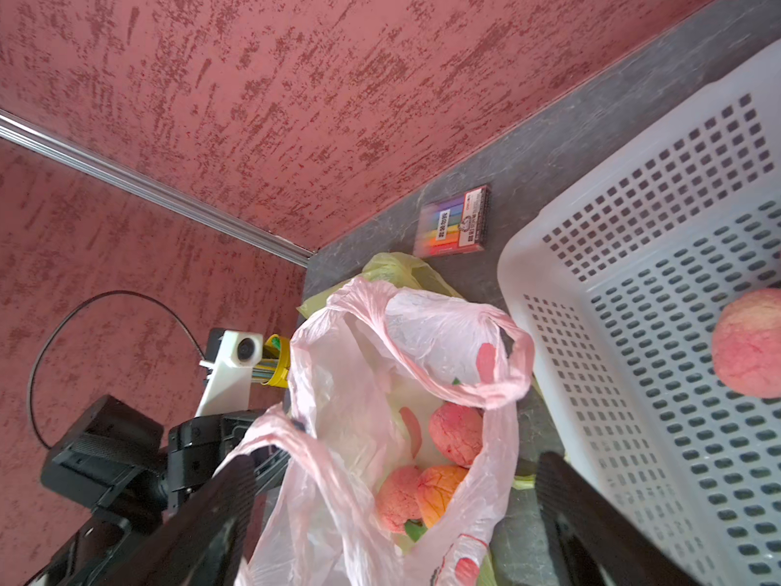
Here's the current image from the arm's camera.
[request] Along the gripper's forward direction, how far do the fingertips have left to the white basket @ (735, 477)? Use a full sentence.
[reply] The gripper's remaining advance to be level with the white basket @ (735, 477) is 9.9 centimetres.
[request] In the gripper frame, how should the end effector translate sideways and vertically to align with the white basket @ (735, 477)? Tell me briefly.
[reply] Go 25.6 centimetres to the right and 14.0 centimetres down.
